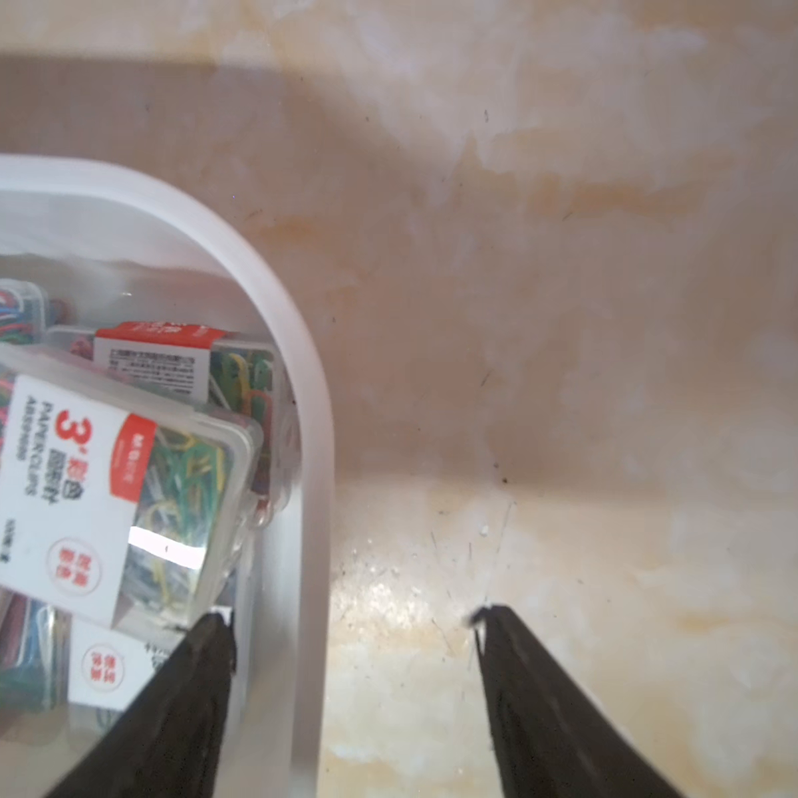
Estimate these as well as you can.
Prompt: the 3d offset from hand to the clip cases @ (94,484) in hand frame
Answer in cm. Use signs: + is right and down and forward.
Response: (-5.8, -2.6, +1.8)

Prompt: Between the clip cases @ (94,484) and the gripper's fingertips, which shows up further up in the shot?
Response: the clip cases @ (94,484)

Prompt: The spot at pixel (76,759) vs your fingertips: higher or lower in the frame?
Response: lower

